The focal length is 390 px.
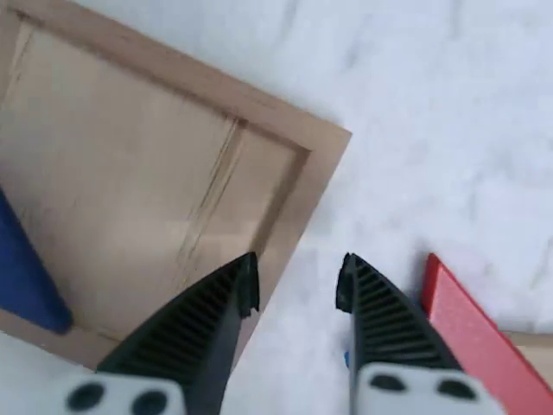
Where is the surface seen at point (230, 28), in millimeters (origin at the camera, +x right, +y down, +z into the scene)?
(-17, -55, 120)

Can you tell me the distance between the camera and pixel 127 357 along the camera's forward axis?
0.085 meters

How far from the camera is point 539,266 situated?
13.1cm

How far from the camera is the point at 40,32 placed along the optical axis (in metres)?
0.121

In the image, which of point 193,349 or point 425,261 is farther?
point 425,261

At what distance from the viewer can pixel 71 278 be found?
0.152 m

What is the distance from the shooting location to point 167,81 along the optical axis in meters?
0.120

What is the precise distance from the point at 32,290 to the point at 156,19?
0.350ft

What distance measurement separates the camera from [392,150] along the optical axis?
0.123 m

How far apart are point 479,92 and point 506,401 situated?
0.360ft

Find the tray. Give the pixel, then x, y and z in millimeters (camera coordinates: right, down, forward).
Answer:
(319, 171), at (11, -12, 126)

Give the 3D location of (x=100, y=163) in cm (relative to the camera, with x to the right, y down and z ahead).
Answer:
(-6.3, -1.5, 13.2)

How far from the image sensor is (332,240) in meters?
0.136

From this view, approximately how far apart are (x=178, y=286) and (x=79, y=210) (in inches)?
1.78

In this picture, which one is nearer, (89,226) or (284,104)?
(284,104)

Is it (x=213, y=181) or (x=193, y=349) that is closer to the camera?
(x=193, y=349)

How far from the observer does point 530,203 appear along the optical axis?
12.4 centimetres

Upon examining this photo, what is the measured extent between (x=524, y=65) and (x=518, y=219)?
0.155 feet
